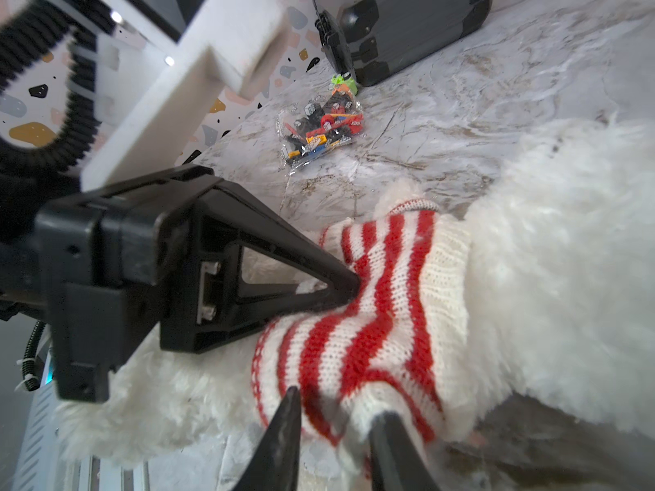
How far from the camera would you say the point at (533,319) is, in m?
0.101 m.
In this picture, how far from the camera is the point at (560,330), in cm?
9.6 cm.
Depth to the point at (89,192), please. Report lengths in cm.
9.0 cm.
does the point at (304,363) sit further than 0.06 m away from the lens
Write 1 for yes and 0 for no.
1
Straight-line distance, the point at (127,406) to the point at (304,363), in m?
0.083 m.
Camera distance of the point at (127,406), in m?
0.124 m.
